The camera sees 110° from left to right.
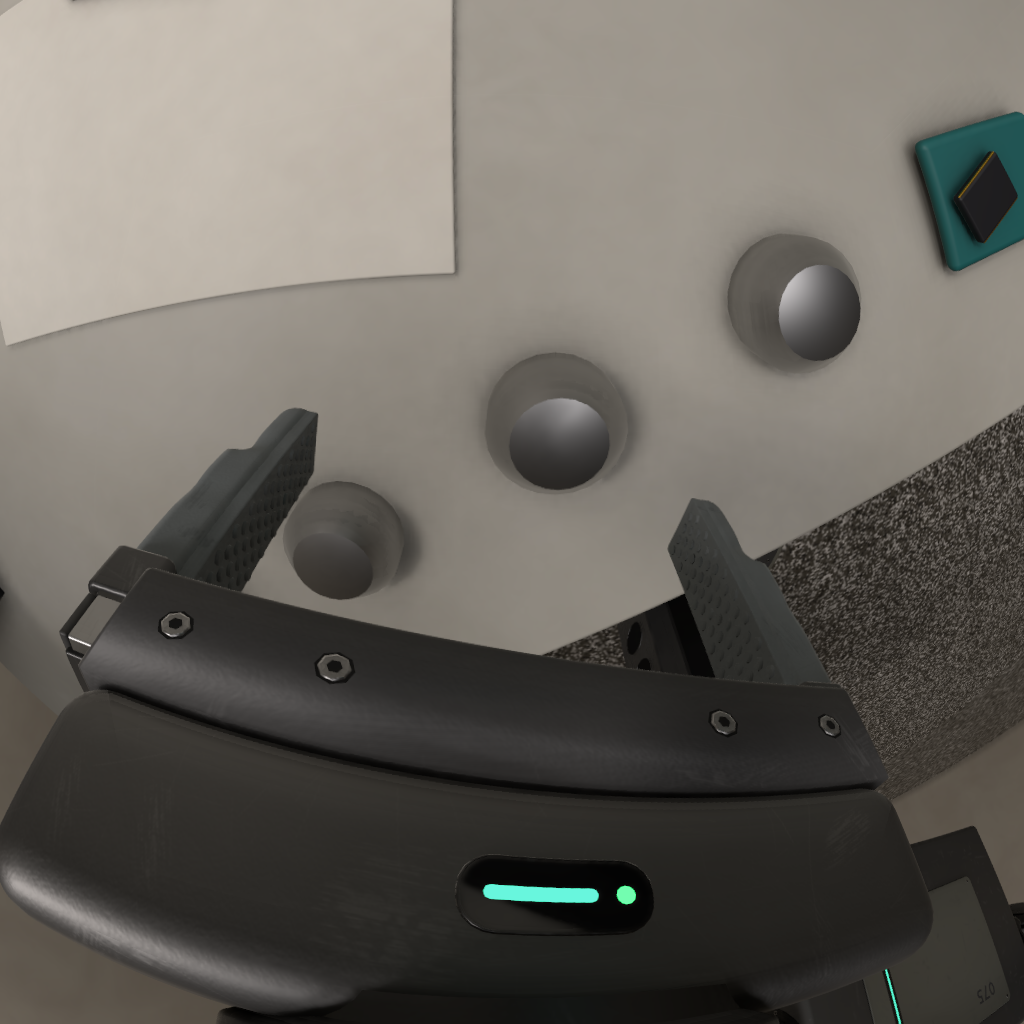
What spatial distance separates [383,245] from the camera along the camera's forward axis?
0.284 metres

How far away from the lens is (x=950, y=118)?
0.213 meters

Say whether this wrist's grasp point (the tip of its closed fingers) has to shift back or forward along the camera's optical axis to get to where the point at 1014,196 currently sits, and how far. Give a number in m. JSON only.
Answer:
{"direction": "forward", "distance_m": 0.056}

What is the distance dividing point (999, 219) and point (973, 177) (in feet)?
0.129

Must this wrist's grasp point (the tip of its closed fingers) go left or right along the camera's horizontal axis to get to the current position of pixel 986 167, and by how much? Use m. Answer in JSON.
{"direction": "right", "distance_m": 0.326}

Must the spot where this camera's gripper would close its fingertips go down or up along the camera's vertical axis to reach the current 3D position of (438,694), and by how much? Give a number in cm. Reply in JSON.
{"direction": "down", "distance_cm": 2.9}

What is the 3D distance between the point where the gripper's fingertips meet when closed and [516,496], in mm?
229

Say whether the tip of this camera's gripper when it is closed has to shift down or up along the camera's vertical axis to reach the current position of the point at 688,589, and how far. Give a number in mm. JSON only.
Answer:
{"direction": "down", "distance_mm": 30}

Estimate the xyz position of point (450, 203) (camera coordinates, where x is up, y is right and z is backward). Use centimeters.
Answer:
(17.9, -3.6, -27.1)

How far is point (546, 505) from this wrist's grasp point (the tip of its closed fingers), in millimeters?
235

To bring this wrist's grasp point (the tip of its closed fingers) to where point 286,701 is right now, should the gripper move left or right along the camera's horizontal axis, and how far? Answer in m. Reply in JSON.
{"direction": "left", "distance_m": 0.022}

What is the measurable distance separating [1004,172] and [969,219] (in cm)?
5.7

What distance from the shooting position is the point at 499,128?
0.251 m

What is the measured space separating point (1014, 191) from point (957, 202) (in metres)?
0.066

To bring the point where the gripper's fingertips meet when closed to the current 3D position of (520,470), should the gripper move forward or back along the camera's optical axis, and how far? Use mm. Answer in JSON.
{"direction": "forward", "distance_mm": 167}

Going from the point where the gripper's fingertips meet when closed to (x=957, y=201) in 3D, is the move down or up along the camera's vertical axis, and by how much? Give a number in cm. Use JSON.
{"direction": "up", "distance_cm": 20.0}

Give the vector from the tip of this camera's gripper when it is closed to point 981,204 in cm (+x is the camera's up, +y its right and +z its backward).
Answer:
(20.2, 32.3, -6.6)

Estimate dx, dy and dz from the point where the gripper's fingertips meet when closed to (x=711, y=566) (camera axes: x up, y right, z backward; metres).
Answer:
(-0.023, 0.055, 0.018)

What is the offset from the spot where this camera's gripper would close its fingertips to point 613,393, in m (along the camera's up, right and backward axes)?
(0.063, 0.063, -0.159)

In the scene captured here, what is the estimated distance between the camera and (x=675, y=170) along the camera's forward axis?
26.2 cm
